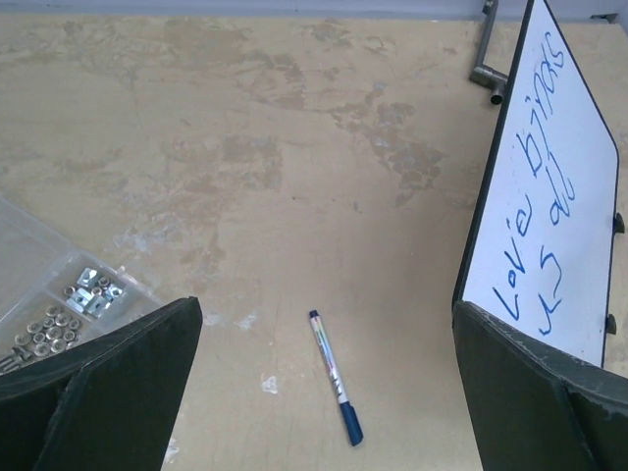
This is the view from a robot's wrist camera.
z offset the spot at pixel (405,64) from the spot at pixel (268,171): 112 millimeters
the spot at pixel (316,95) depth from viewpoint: 592 millimeters
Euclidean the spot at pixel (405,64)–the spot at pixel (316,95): 163 millimeters
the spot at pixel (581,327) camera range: 428 millimeters
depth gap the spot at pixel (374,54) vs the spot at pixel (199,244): 161 millimeters
